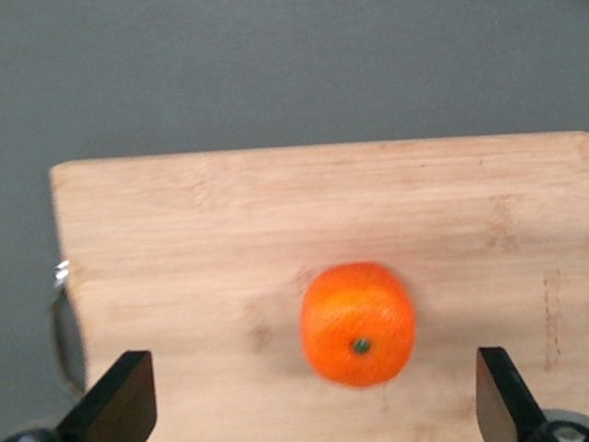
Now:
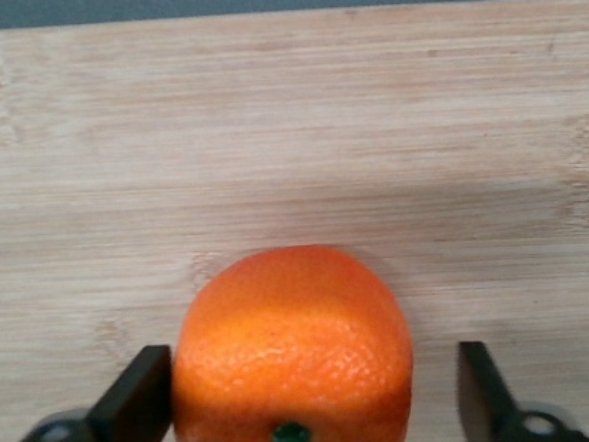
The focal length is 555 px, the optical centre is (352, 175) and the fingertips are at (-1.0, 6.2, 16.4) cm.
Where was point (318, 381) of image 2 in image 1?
[373, 321]
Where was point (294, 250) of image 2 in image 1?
[355, 264]
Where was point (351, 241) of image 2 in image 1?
[382, 260]
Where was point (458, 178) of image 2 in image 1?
[436, 227]
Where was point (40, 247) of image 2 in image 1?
[218, 264]
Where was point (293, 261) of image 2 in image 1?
[355, 270]
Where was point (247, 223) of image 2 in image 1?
[327, 251]
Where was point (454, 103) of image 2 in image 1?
[433, 190]
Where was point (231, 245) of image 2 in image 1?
[319, 262]
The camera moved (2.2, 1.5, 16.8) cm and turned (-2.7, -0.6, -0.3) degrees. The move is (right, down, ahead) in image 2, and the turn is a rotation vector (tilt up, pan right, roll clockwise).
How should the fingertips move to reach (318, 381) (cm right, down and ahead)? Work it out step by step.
Match in image 1: (373, 321)
Lens distortion: small
Without the rotation = (373, 321) rotated by (2.7, 0.6, 0.3) degrees = (378, 294)
Disparity in y = 294 - 381 = -87 px
Pixels from centre = 294 - 175 = 119 px
Depth = (focal length · move down - pixels from centre · move ahead) / disparity = (555 · 1.5 - 119 · 16.8) / (-87) = (832.5 - 1999.2) / (-87) = -1166.7 / (-87) = 13.4 cm
Right of the camera = (x - centre x) · depth / focal length = (318 - 352) · 13.4 / 555 = -0.8 cm
Down from the camera = (y - centre y) · depth / focal length = (381 - 175) · 13.4 / 555 = 5.0 cm
From the fingertips = (right, down, depth) - fingertips = (-0.8, 5.0, 13.4) - (-1.0, 6.2, 16.4) = (0.2, -1.2, -3.0) cm
Would closing now pinch that exact spot? maybe
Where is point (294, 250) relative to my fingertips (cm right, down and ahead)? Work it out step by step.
Match in image 1: (355, 264)
Lens distortion: small
Without the rotation = (355, 264) rotated by (2.7, 0.6, 0.3) degrees = (360, 237)
Disparity in x = 360 - 294 = 66 px
Pixels from centre = 360 - 352 = 8 px
Depth = (focal length · move right - pixels from centre · move ahead) / disparity = (555 · 2.2 - 8 · 16.8) / 66 = (1221 - 134.4) / 66 = 1086.6 / 66 = 16.5 cm
Right of the camera = (x - centre x) · depth / focal length = (294 - 352) · 16.5 / 555 = -1.7 cm
Down from the camera = (y - centre y) · depth / focal length = (250 - 175) · 16.5 / 555 = 2.2 cm
From the fingertips = (right, down, depth) - fingertips = (-1.7, 2.2, 16.5) - (-1.0, 6.2, 16.4) = (-0.7, -4.0, 0.1) cm
Would closing now pinch that exact spot? no
